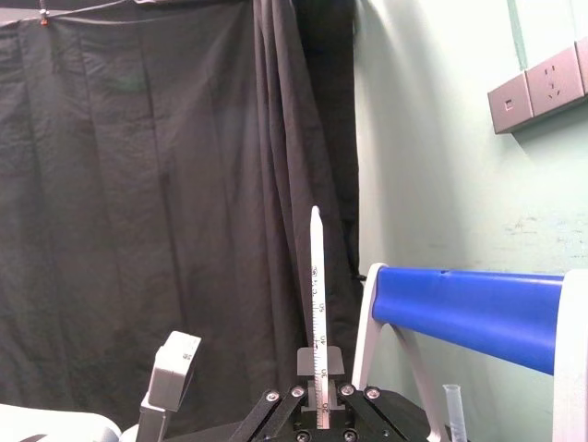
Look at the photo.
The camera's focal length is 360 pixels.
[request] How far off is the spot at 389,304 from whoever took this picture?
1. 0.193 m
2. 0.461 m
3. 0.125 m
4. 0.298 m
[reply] 2. 0.461 m
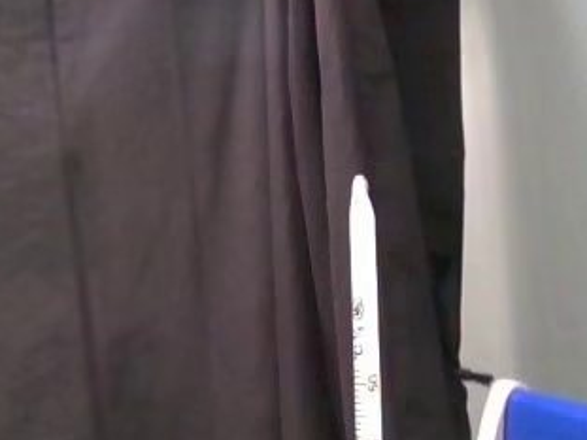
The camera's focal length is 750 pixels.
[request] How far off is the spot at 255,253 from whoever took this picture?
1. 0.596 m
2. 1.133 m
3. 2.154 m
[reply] 2. 1.133 m
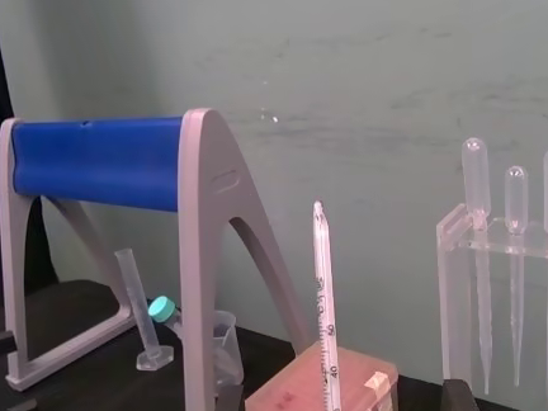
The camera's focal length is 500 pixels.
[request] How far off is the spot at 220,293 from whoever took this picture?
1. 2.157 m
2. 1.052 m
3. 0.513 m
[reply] 2. 1.052 m
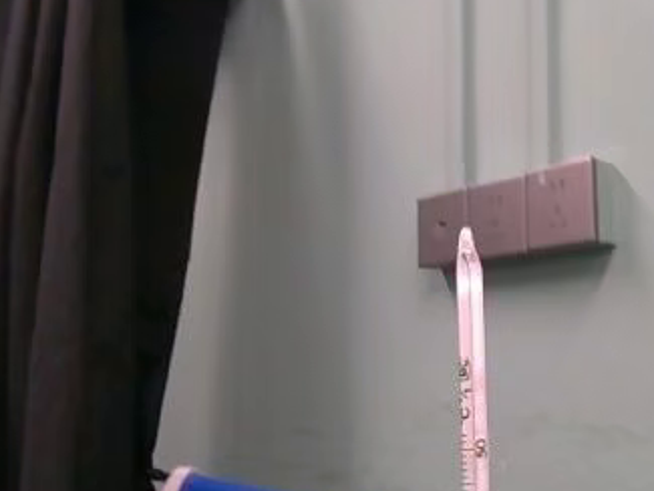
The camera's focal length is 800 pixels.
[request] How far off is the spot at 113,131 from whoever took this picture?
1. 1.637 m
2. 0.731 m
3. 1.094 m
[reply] 3. 1.094 m
